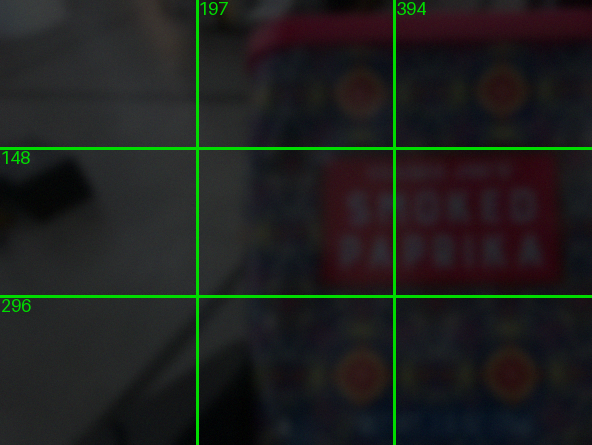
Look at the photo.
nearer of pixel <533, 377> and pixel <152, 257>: pixel <533, 377>
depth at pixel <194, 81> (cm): 430
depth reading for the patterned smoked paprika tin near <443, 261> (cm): 9
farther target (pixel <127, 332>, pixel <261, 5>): pixel <261, 5>
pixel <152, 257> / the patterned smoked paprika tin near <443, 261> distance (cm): 258
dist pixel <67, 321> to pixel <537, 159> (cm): 249
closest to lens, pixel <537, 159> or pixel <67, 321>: pixel <537, 159>
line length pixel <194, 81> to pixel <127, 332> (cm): 244
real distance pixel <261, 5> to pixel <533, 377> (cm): 530
